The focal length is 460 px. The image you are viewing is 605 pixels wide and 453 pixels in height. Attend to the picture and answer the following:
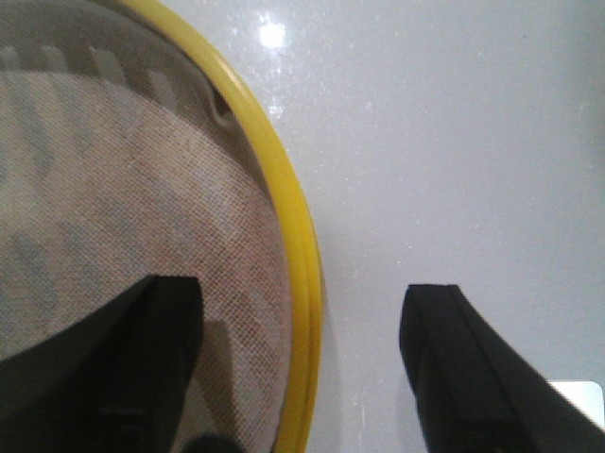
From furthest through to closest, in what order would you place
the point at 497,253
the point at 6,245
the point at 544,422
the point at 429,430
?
the point at 497,253
the point at 6,245
the point at 429,430
the point at 544,422

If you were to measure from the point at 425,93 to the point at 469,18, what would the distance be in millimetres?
38

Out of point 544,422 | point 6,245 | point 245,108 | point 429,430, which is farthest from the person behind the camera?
point 6,245

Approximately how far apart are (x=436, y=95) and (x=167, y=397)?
15.4 centimetres

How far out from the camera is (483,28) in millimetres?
193

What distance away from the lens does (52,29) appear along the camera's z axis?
0.520 feet

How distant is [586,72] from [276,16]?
129 millimetres

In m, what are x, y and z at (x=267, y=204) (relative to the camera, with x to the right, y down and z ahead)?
(-0.012, 0.000, 0.152)

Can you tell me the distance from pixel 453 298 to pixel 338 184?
8.6cm

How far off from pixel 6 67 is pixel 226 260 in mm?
103

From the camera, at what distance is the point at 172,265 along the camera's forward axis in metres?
0.15

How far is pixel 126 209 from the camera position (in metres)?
0.16

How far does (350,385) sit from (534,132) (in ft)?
0.40

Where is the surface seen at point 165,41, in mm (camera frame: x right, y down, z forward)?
(-45, -54, 153)

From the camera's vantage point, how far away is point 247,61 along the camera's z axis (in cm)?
19.4

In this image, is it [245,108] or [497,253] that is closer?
[245,108]

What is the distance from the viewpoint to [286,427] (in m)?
0.13

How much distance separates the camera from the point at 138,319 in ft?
0.31

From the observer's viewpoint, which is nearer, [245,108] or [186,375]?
[186,375]

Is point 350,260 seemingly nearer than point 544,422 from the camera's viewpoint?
No

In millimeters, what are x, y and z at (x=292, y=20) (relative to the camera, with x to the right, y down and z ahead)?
(-5, -78, 196)

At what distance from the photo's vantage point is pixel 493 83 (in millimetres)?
189

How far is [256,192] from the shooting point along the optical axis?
0.15 meters
